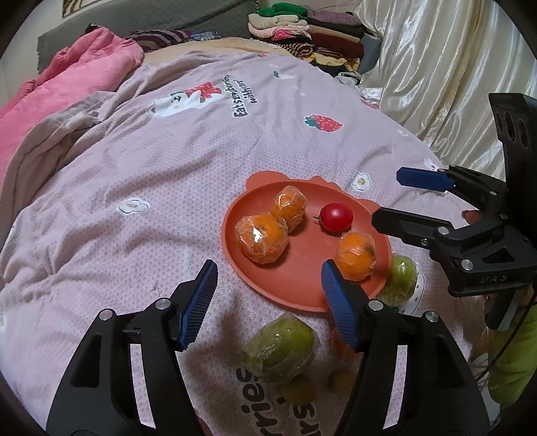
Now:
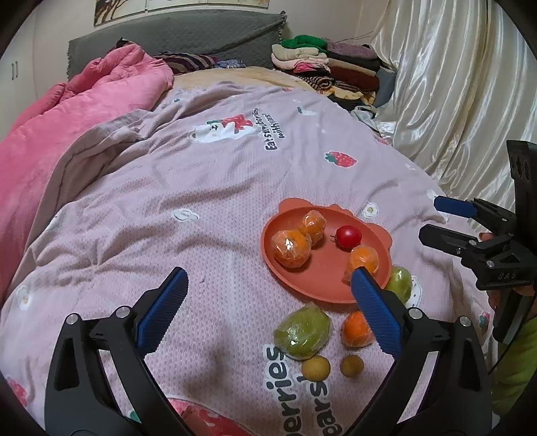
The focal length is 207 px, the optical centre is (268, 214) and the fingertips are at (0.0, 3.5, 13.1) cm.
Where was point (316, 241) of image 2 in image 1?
[295, 226]
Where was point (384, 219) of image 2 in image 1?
[378, 192]
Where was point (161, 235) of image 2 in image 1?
[108, 234]
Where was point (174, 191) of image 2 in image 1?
[120, 177]
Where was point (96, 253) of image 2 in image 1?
[50, 261]
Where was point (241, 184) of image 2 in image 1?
[199, 160]
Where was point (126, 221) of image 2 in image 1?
[69, 223]
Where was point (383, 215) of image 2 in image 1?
[377, 188]
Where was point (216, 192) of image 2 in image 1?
[169, 172]
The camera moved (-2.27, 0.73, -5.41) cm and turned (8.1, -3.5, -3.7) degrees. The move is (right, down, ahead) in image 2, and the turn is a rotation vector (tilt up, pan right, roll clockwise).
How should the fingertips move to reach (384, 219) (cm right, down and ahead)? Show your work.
Match in image 1: (378, 192)
Lens distortion: too large to triangulate
Depth by eye ≈ 28.3 cm
Right of the camera ≈ 17.9 cm
Down from the camera ≈ 0.7 cm
From the fingertips = (right, down, depth) - fingertips = (17.9, 0.7, 28.3) - (0.0, 3.5, 13.1) = (17.9, -2.8, 15.2) cm
If I closed now, would that point be between the fingertips? no
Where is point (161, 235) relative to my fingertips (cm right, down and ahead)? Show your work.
Match in image 1: (108, 234)
Lens distortion: too large to triangulate
Depth by eye ≈ 21.1 cm
Right of the camera ≈ -12.1 cm
Down from the camera ≈ 2.4 cm
From the fingertips = (right, down, depth) - fingertips = (-12.1, 2.4, 21.1) - (0.0, 3.5, 13.1) = (-12.1, -1.1, 8.0) cm
If I closed now, would that point be between the fingertips? no
